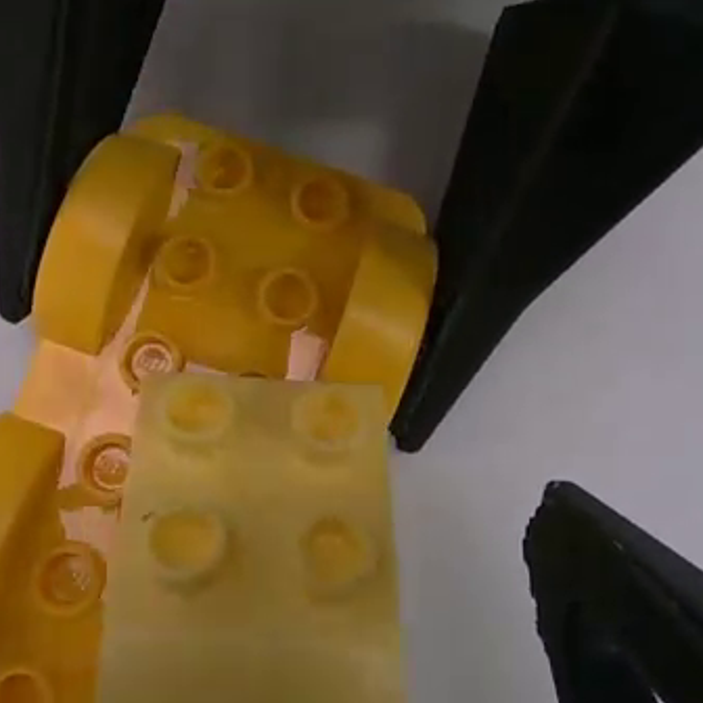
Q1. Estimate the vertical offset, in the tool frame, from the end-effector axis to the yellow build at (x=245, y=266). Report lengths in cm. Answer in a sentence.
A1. In the eye-in-hand camera, the up/down gap between the gripper's aim and the yellow build at (x=245, y=266) is 1.3 centimetres up.

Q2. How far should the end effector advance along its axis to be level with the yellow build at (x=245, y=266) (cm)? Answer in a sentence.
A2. The axial distance from the jaws to the yellow build at (x=245, y=266) is 4.0 centimetres.

